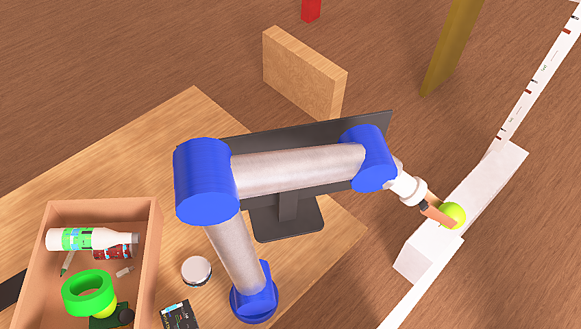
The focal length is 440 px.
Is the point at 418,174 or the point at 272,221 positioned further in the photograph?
the point at 418,174

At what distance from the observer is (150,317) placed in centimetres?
115.6

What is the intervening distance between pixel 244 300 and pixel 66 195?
0.72 m

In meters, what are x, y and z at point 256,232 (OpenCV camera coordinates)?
(-0.103, 0.204, 1.333)

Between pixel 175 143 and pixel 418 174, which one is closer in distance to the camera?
pixel 175 143

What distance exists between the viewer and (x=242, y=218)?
0.84 metres

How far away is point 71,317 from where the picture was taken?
1168 mm

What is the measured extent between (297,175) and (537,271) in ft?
5.53

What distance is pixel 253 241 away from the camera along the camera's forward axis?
1.32 metres

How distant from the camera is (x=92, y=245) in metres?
1.17

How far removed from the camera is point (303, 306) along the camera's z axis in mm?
1851

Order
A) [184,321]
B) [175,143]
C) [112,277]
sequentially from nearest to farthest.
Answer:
[184,321], [112,277], [175,143]

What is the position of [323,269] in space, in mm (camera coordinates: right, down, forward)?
(95, 304, 1279)

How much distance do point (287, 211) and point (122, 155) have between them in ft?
2.02

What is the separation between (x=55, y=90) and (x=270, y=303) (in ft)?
6.91

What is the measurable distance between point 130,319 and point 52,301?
24.8 centimetres

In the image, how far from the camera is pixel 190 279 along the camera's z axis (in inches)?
47.63

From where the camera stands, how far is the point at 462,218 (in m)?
1.01

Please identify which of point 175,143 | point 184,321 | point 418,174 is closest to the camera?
point 184,321

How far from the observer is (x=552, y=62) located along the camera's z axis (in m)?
1.64

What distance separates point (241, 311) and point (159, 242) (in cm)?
35.1

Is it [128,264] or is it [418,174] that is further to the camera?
[418,174]

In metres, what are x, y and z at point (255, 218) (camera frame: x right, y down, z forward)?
(-0.107, 0.166, 1.361)
